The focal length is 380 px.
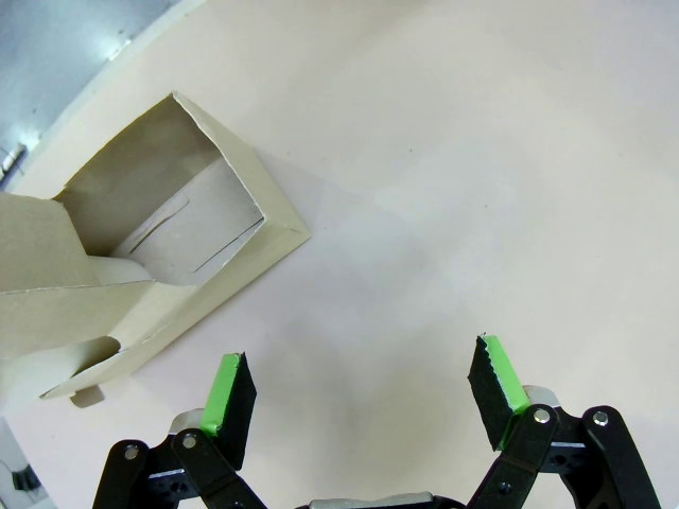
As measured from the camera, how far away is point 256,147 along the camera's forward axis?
25.5 centimetres

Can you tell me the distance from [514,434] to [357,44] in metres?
0.264

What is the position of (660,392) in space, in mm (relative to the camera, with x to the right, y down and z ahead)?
(243, 101, 205)

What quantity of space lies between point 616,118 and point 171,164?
0.319m

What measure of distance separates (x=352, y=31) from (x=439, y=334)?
22.4cm

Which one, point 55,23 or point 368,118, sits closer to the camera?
point 368,118

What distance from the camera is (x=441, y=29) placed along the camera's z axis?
0.243 metres

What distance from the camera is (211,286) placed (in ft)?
0.633

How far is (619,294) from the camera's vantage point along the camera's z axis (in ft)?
0.708

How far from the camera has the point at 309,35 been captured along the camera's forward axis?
0.256 meters

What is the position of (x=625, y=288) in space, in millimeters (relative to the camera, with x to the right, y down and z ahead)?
(199, 20, 215)

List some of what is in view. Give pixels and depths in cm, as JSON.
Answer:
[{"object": "brown cardboard carrier", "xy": [160, 265], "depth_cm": 26.0}]

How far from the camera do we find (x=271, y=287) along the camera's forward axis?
24.8cm

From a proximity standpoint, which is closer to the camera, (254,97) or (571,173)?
(571,173)

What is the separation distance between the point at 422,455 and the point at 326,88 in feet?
0.847

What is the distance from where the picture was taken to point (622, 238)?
21.7 cm

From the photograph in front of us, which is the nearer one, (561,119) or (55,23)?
(561,119)

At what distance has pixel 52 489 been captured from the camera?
0.267 m
